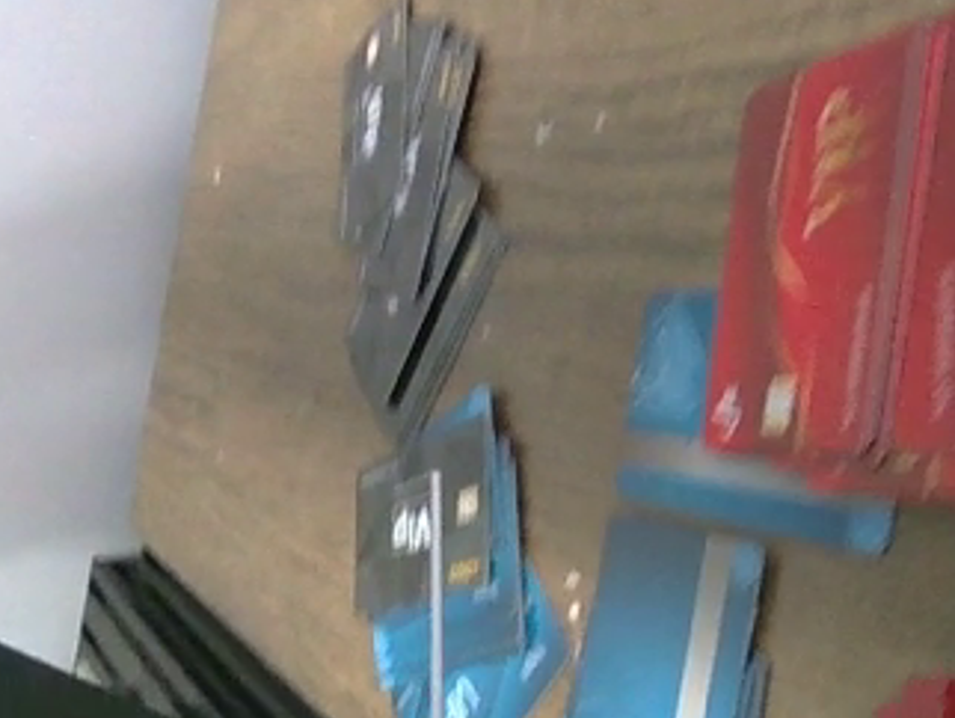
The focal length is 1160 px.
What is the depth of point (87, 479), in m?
0.73
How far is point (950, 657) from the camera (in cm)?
21.6
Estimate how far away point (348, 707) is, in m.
0.42
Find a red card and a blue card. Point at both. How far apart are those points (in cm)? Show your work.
Red card: at (739, 378), depth ≈ 26.4 cm
Blue card: at (668, 473), depth ≈ 28.6 cm
Offset in the image plane ≈ 2.4 cm
Depth offset = 28.6 - 26.4 = 2.2 cm
Distance = sqrt(offset in the image plane^2 + depth offset^2) = sqrt(2.4^2 + 2.2^2) = 3.3 cm
